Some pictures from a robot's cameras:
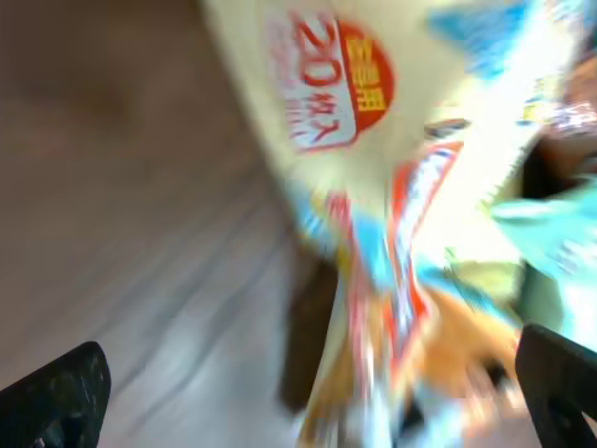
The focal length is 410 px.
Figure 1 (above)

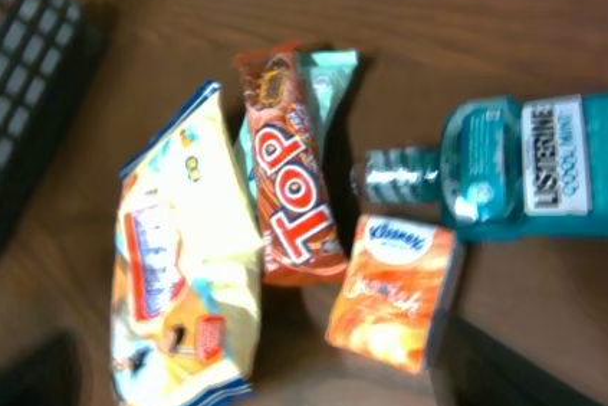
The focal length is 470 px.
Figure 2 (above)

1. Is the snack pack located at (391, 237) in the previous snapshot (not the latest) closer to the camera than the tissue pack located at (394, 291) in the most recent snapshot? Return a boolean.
True
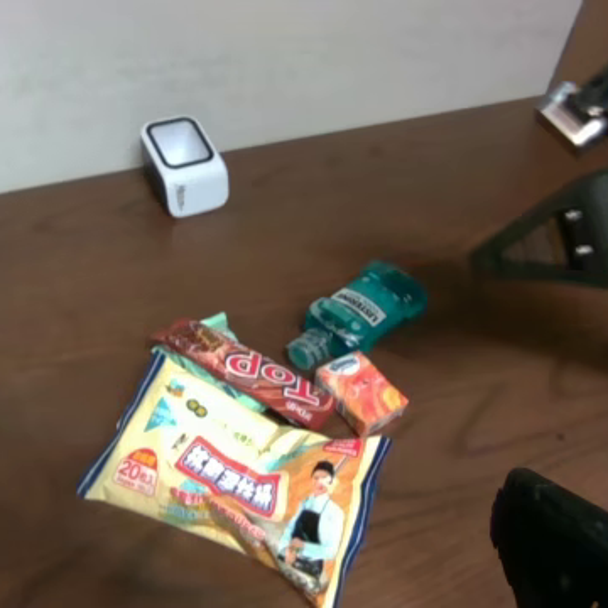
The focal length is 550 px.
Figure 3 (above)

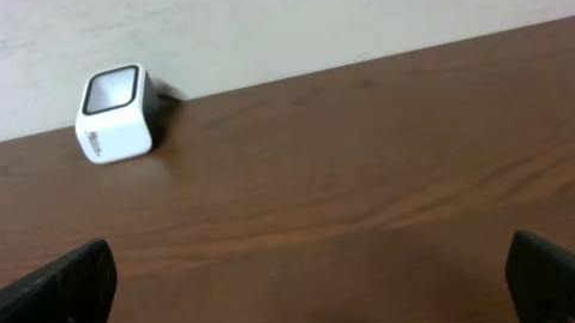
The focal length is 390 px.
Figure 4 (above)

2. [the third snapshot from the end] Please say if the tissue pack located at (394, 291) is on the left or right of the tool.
Right.
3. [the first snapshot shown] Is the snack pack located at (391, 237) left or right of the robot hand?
Right.
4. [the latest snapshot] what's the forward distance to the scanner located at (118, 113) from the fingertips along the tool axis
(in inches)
Approximately 14.6 in.
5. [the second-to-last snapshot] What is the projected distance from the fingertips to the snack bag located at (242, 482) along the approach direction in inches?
Approximately 10.0 in.
